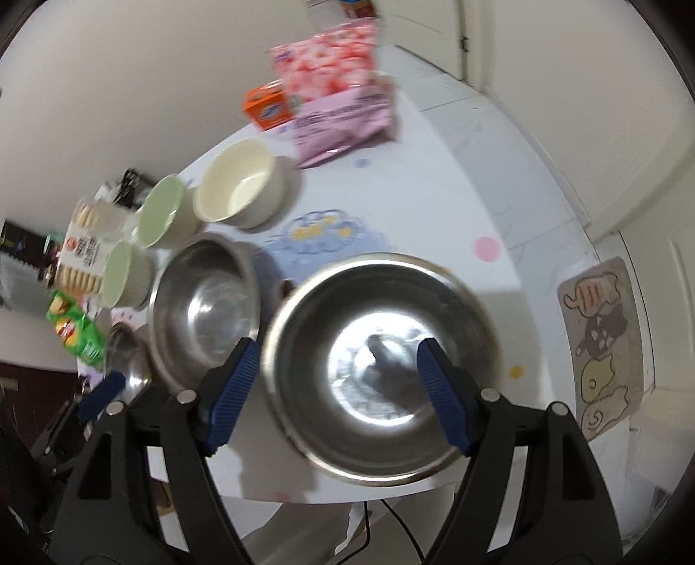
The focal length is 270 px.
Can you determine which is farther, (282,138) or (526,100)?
(526,100)

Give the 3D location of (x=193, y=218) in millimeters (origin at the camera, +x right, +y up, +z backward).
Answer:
(-203, 78, -336)

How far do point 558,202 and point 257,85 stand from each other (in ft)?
4.18

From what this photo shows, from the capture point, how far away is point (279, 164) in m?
0.33

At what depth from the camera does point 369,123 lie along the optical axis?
0.26 metres

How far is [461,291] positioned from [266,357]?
159 mm

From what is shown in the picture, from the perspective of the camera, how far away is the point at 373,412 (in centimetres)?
22.1

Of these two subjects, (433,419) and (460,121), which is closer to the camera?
(433,419)

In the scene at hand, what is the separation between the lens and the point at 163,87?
0.62 meters

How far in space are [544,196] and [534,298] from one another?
1.416ft

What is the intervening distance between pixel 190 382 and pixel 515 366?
1.104ft

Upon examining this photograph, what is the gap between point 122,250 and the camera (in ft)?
1.18

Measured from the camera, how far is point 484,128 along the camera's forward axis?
96.8 cm

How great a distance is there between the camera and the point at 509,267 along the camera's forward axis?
0.21 metres

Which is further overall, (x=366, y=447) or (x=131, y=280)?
(x=131, y=280)

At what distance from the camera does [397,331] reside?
0.23 m

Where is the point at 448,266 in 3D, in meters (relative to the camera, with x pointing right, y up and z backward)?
(0.103, 0.007, -0.230)
